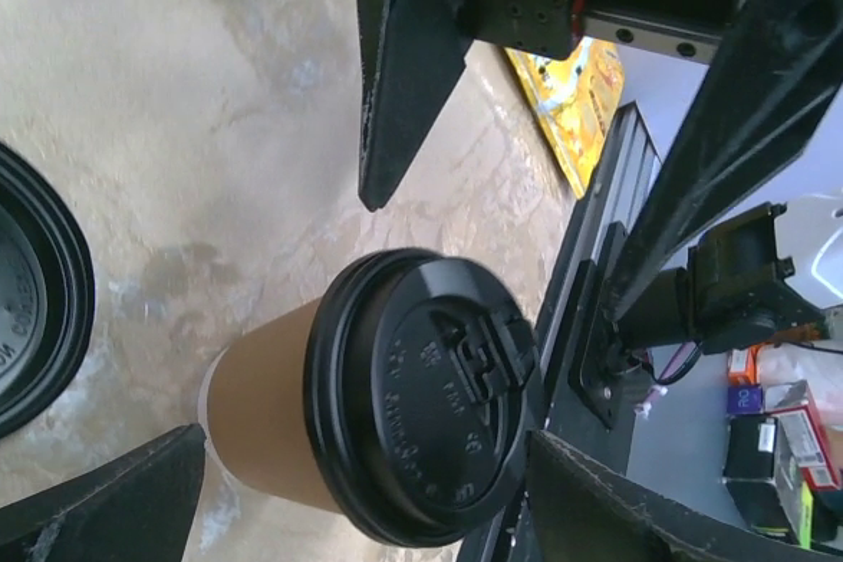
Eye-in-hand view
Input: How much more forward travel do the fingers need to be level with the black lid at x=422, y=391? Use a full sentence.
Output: Along the gripper's pointing direction, the black lid at x=422, y=391 lies ahead of the fingertips by 1.1 centimeters.
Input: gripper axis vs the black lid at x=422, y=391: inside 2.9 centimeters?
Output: yes
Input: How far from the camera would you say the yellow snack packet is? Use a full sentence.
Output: The image puts the yellow snack packet at a depth of 44.5 centimeters.
